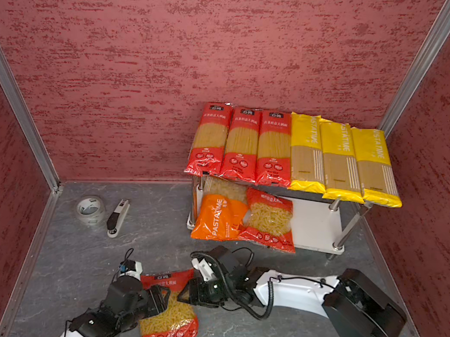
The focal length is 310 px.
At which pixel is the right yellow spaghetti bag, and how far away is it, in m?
(377, 179), 0.736 m
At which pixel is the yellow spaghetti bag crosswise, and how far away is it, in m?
(308, 158), 0.780 m
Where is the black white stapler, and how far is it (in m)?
(115, 219), 1.065 m
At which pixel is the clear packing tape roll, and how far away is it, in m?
(90, 209), 1.142 m
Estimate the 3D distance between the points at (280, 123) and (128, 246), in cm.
61.7
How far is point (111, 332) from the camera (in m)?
0.613
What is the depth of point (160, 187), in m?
1.228
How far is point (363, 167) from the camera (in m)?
0.762
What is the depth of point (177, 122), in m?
1.047
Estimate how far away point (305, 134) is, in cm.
83.9
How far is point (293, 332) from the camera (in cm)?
87.3
